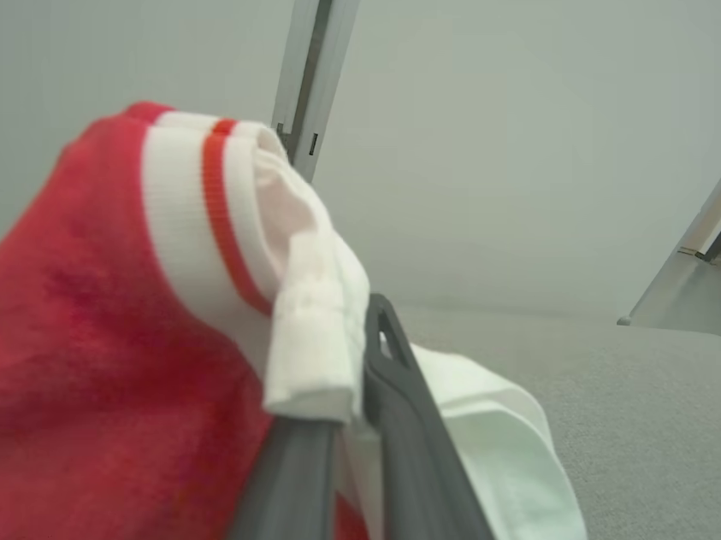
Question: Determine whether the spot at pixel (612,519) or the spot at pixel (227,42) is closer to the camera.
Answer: The spot at pixel (612,519).

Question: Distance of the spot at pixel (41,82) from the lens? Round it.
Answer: 52 cm.

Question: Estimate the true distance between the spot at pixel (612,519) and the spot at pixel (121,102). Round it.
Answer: 72 cm.

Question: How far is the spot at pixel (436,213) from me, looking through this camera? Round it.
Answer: 82 cm.

